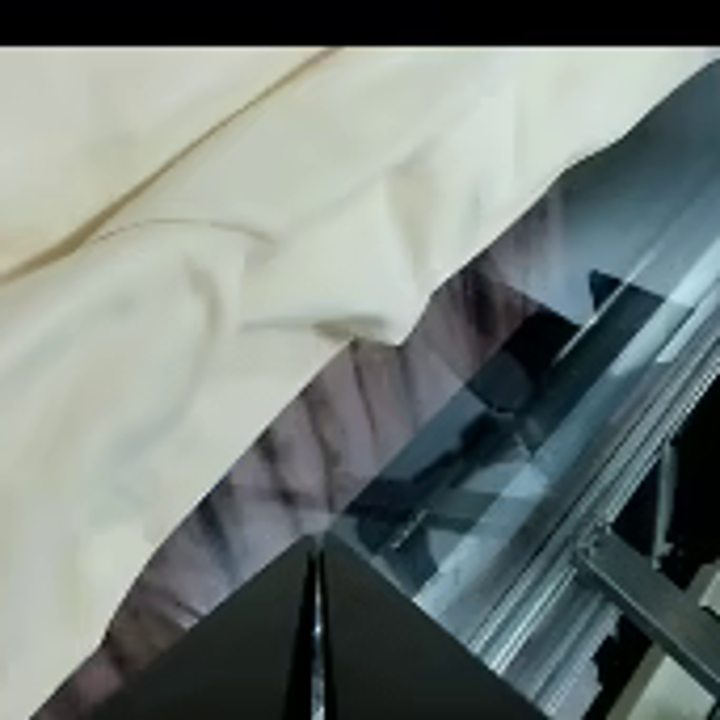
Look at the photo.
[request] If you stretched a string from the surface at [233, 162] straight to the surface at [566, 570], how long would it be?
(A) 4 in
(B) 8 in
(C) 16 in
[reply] C
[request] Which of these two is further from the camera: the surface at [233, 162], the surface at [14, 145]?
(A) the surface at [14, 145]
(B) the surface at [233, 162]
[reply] B
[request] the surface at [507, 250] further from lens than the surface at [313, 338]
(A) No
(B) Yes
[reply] B
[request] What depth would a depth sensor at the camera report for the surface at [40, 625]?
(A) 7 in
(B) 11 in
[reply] B
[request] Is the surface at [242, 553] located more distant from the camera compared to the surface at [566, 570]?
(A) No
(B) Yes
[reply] A
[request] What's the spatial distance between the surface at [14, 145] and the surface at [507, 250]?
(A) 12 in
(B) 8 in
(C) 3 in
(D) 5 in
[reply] A
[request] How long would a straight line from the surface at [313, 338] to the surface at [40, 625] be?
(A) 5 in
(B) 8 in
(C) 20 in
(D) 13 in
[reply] A
